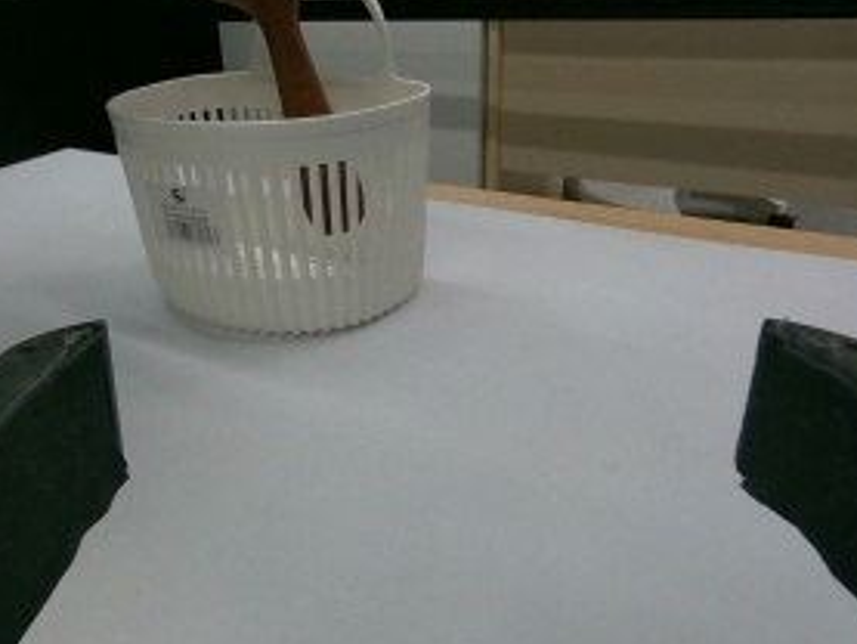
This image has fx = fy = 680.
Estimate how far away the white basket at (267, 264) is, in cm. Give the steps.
True size ≈ 15.1 cm
Edge pixels: (153, 261), (429, 97)
Apparent size = √((429 − 153)² + (261 − 97)²) = 321 px
Distance from the camera = focal length × true size ÷ apparent size = 680 × 15.1 ÷ 321 = 32.0 cm
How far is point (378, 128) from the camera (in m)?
0.28
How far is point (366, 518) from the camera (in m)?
0.21
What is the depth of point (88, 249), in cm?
43.0
